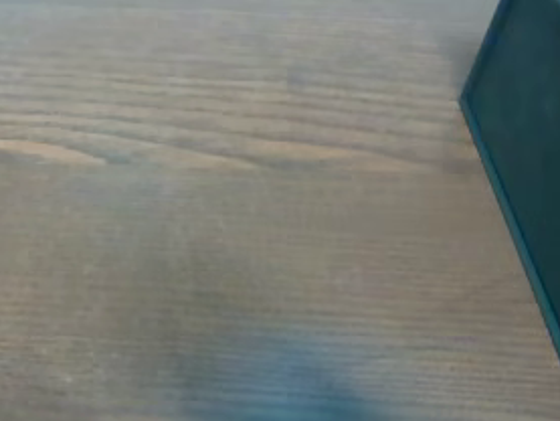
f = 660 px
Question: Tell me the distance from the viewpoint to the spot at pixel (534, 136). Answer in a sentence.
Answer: That's 294 millimeters.

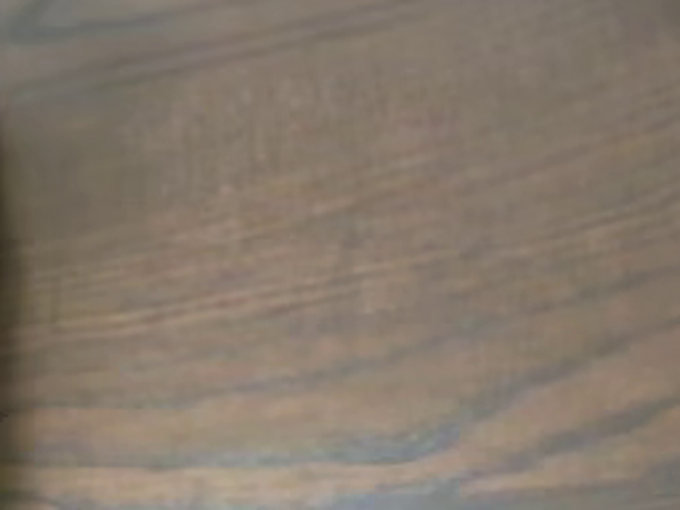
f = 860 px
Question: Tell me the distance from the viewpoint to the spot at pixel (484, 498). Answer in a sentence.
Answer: That's 314 millimeters.

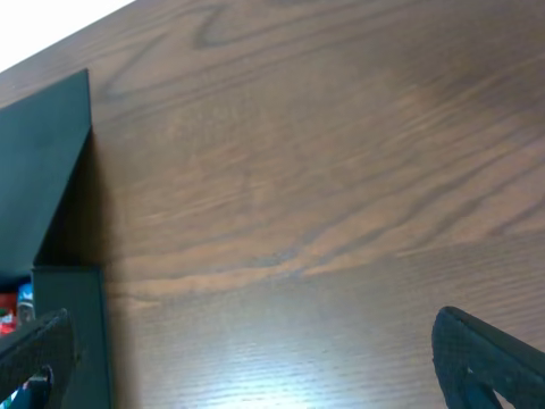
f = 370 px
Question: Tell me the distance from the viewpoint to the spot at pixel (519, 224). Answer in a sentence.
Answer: That's 269 millimeters.

